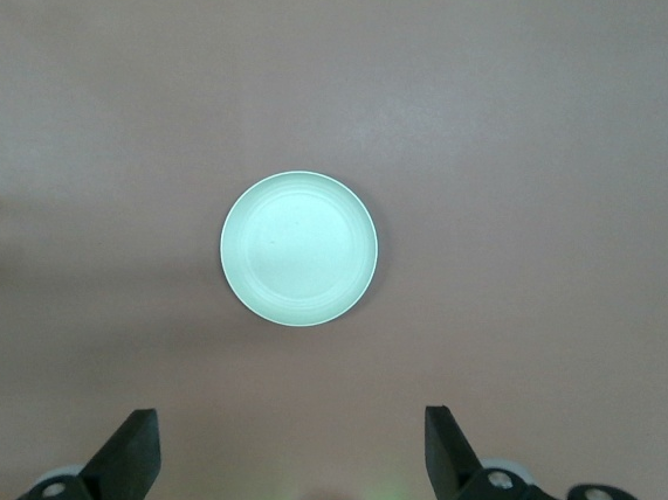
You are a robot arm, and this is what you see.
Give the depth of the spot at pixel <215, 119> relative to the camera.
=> 63.8 centimeters.
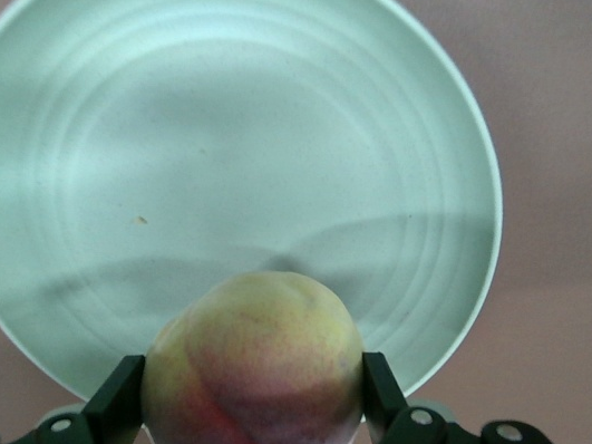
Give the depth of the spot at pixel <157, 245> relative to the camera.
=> 19.2 centimeters.
